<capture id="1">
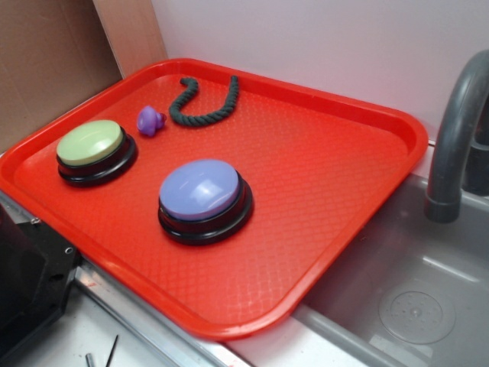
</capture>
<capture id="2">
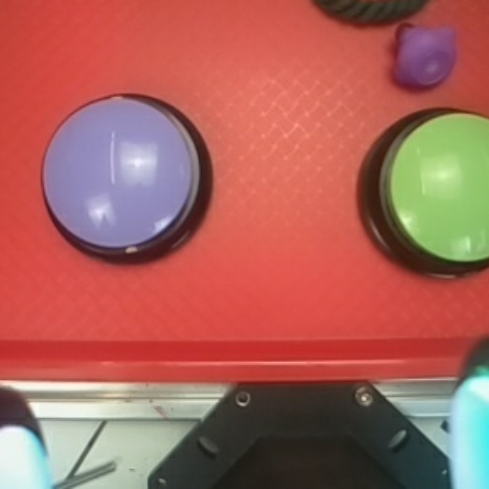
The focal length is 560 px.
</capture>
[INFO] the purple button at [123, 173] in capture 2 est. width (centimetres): 7.7
